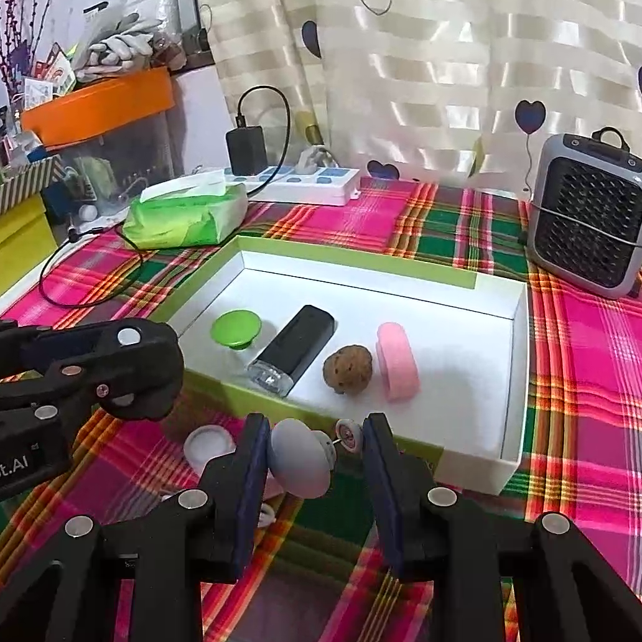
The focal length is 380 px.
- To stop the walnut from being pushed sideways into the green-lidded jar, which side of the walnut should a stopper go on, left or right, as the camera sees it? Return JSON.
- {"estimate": "left"}
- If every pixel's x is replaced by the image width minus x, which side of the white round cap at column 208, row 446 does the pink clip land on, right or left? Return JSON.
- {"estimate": "left"}
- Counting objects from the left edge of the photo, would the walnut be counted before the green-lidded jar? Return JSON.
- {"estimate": "no"}
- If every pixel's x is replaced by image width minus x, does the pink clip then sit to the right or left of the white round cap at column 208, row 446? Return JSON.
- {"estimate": "left"}
